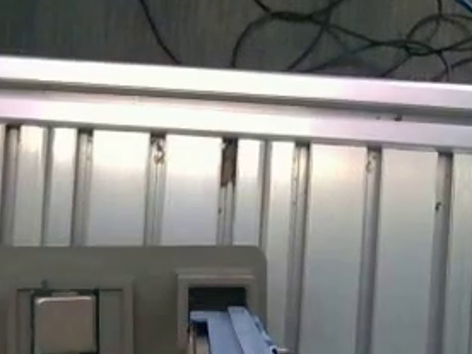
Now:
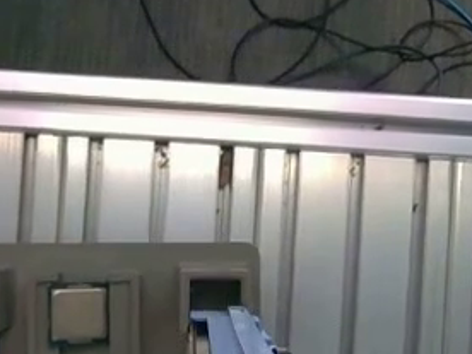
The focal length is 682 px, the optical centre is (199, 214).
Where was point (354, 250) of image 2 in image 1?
[371, 253]
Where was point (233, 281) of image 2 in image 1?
[237, 288]
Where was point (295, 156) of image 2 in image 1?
[304, 150]
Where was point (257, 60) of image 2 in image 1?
[259, 56]
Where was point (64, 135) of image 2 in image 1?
[49, 127]
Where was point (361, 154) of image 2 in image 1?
[378, 148]
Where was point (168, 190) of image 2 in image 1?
[165, 188]
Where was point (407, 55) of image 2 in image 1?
[414, 50]
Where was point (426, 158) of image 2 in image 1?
[450, 152]
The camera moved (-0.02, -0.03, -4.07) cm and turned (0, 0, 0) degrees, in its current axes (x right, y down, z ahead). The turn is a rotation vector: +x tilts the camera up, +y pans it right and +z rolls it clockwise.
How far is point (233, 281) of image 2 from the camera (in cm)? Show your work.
Match in image 1: (237, 288)
Lens distortion: small
Without the rotation = (237, 288) rotated by (0, 0, 0) degrees = (237, 288)
Disparity in y = 288 - 281 = 7 px, too small to triangulate
Estimated depth ~ 37.3 cm
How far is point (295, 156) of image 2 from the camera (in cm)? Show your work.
Match in image 1: (304, 150)
Lens distortion: small
Without the rotation = (304, 150) rotated by (0, 0, 0) degrees = (304, 150)
Disparity in x = 304 - 295 = 9 px, too small to triangulate
Estimated depth ~ 42.4 cm
